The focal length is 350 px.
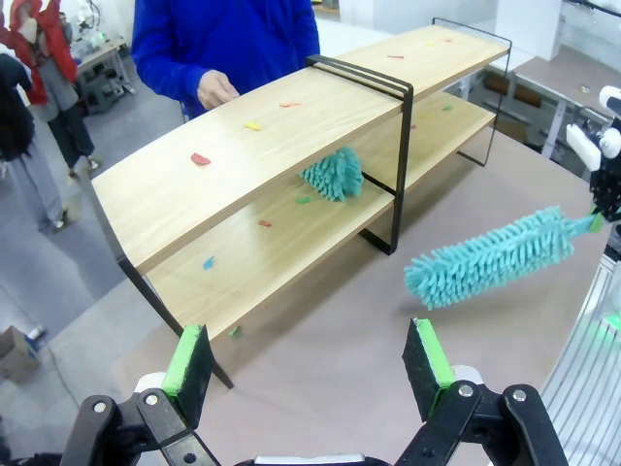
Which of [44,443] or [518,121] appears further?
[518,121]

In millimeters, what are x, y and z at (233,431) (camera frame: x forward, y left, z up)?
(507, 125, -316)

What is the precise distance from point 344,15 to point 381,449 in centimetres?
220.9

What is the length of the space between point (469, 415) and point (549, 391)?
75.2 cm

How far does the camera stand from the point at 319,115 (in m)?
0.443

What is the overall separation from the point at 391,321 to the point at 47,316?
1.924 m

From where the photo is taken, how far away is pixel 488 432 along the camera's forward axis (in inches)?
3.46

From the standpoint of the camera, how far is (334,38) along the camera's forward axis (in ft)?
5.231

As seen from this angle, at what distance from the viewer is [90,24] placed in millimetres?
2833

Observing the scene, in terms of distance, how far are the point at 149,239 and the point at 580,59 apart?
2758 millimetres

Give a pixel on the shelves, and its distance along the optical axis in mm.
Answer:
(243,166), 387 mm

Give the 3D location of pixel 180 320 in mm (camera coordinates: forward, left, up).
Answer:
(471, 185, -118)

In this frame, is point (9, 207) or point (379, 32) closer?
point (379, 32)

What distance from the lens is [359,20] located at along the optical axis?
181.3 cm

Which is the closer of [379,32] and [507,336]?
[507,336]

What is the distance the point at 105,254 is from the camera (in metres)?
1.835

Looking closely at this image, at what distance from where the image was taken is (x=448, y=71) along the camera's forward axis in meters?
0.515

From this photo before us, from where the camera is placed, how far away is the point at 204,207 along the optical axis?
1.153 ft
